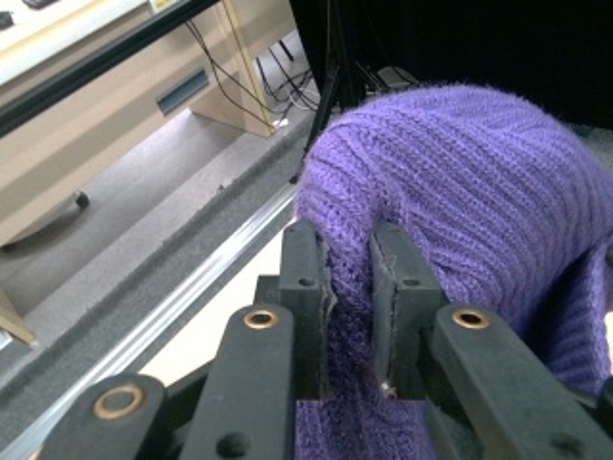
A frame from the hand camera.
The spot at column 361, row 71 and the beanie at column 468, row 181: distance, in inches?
I get 57.4 inches.

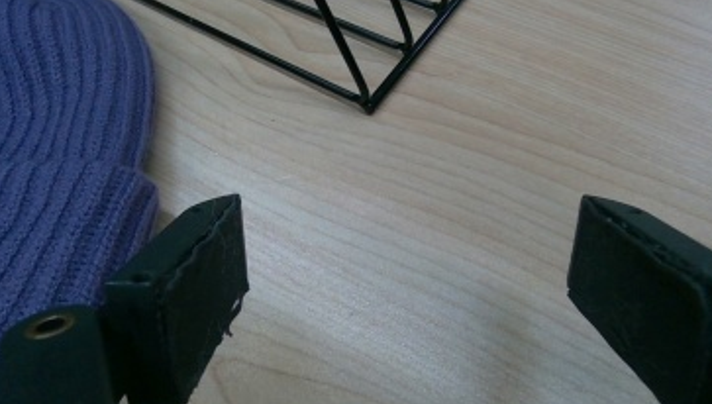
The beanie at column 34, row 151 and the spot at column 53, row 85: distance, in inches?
I get 1.2 inches.

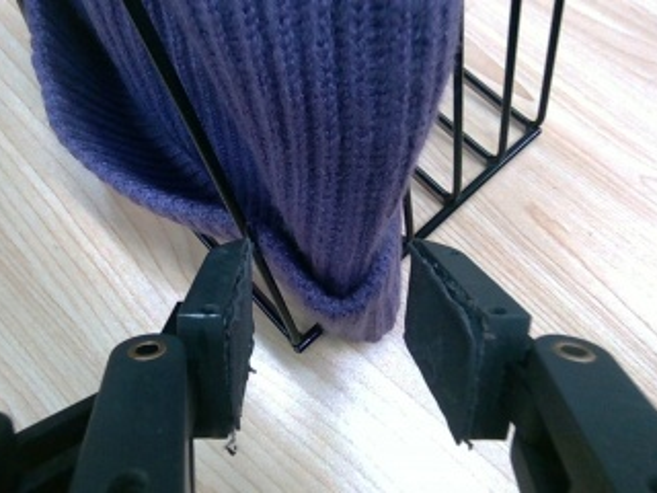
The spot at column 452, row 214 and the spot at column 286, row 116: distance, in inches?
I get 5.4 inches.

